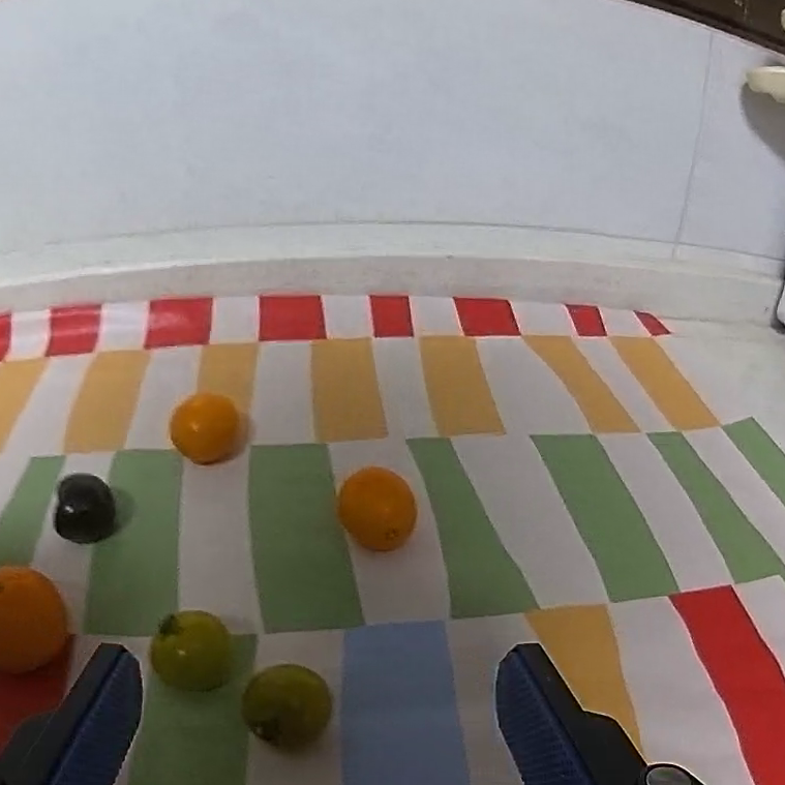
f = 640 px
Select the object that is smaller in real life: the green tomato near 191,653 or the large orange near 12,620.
green tomato
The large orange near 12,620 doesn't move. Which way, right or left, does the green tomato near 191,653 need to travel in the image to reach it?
left
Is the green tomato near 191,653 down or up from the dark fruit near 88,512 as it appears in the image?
down
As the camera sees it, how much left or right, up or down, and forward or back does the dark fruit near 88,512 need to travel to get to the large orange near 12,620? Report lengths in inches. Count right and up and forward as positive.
-0.3, -1.4, -2.2
